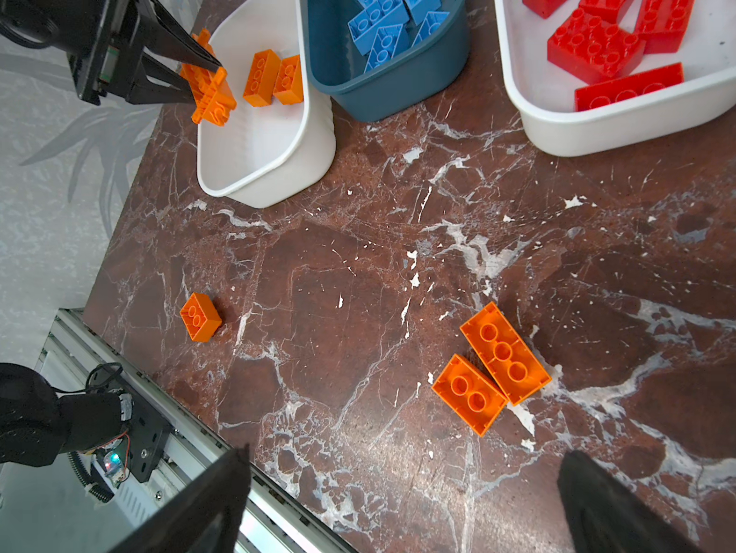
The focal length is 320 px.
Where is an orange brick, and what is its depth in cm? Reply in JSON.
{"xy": [506, 356], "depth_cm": 23.1}
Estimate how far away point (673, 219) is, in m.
0.219
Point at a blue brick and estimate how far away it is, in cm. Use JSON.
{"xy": [363, 30], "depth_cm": 35.8}
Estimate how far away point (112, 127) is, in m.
0.594
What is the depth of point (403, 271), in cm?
30.1
